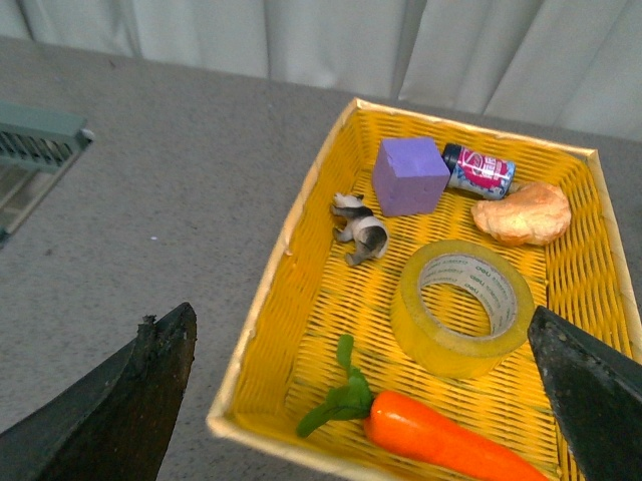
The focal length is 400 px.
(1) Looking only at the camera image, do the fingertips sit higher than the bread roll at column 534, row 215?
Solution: No
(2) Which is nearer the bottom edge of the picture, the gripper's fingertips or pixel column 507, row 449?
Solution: Pixel column 507, row 449
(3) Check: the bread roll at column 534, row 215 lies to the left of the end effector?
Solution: No
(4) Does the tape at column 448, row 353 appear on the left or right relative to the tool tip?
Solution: Right
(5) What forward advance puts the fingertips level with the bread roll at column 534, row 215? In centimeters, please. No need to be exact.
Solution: Approx. 27 cm
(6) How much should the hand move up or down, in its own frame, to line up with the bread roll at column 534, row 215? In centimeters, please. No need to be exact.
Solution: Down 10 cm
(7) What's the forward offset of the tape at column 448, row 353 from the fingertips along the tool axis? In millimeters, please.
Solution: Approx. 139 mm
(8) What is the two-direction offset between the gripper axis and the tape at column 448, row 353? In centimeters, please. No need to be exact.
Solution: Right 9 cm; down 15 cm
